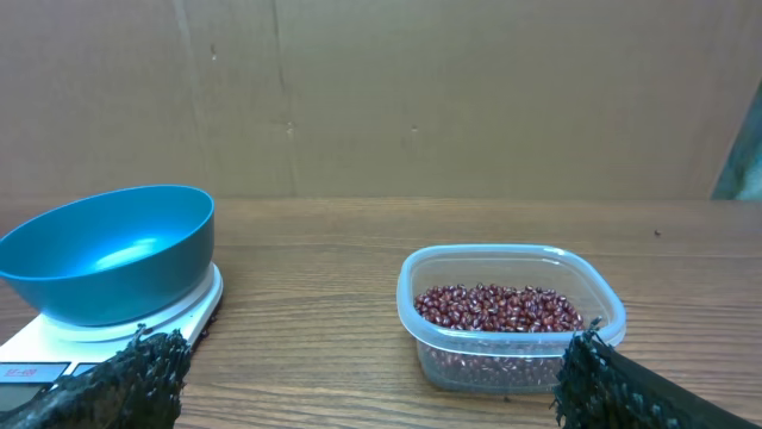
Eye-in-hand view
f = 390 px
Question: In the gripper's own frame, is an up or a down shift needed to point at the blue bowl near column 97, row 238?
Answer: Down

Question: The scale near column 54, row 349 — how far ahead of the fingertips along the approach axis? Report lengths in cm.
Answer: 16.5 centimetres

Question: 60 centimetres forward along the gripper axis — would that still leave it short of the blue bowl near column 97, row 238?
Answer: Nope

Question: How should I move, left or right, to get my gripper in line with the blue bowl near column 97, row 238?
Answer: Left

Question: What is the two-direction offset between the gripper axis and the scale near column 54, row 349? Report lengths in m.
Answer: 0.267 metres to the left; 0.162 metres down

